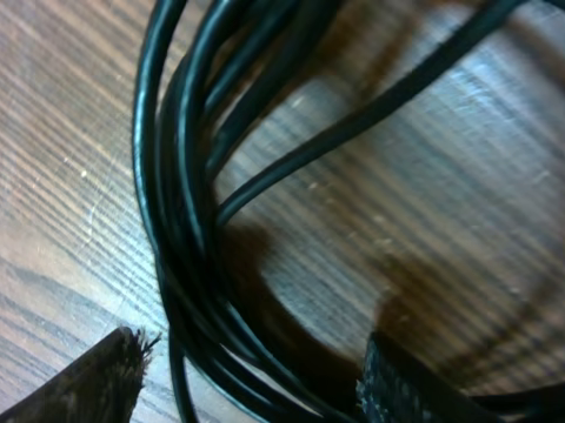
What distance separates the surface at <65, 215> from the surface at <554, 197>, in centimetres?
approximately 12.3 cm
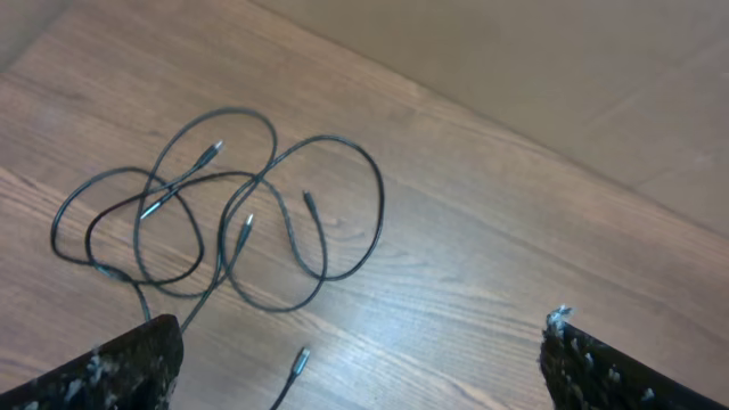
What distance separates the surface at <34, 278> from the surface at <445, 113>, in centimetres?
approximately 56.6 cm
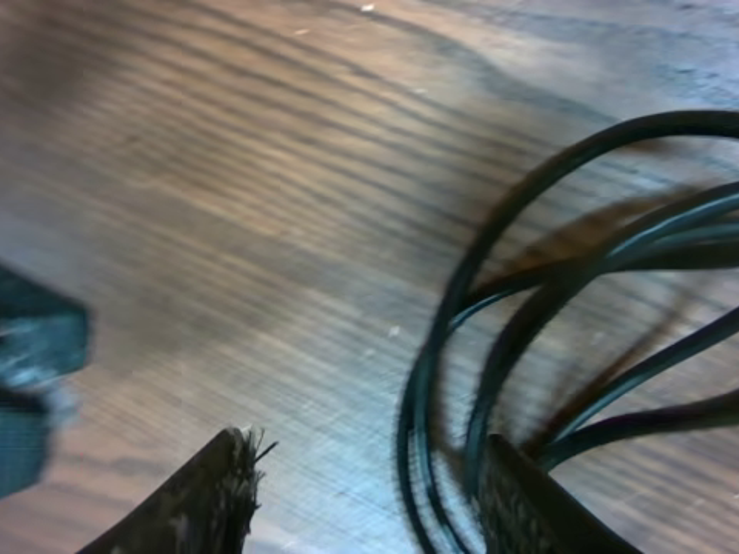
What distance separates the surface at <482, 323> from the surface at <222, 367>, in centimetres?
approximately 8.7 cm
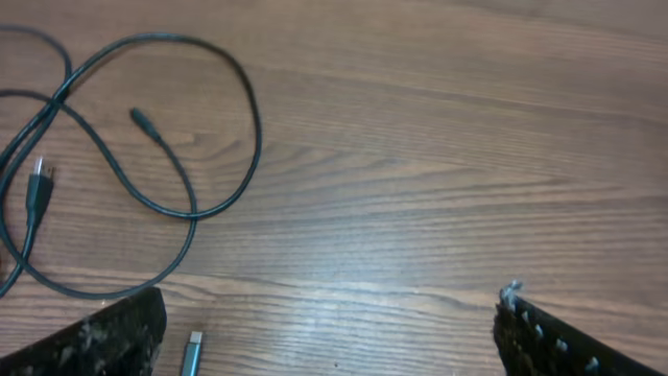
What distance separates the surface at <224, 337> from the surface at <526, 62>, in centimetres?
approximately 45.3 cm
